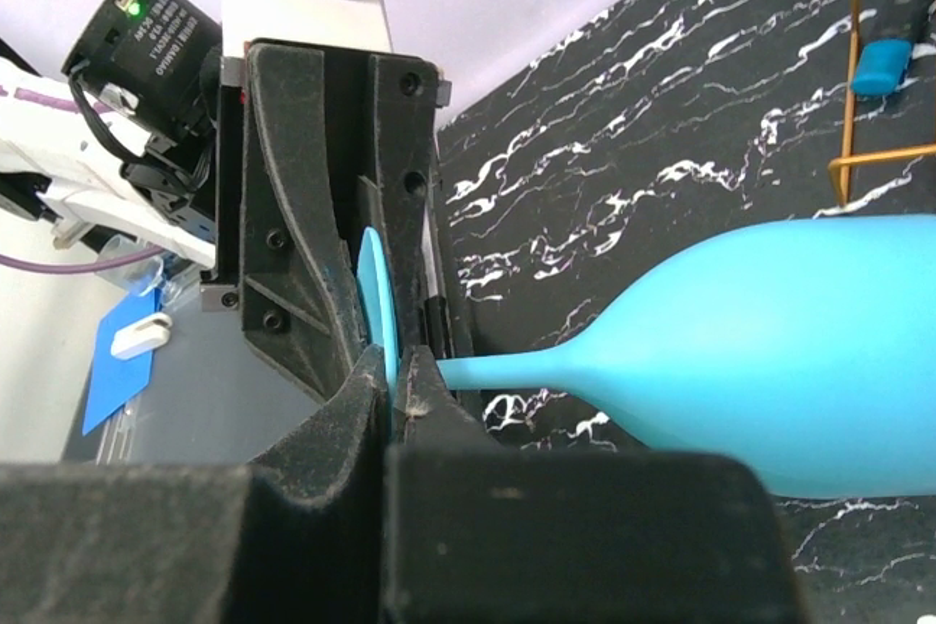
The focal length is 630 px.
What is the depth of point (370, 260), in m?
0.187
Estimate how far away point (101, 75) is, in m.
0.253
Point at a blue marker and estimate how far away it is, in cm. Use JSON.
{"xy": [899, 25], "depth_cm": 40.2}
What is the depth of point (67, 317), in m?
2.280
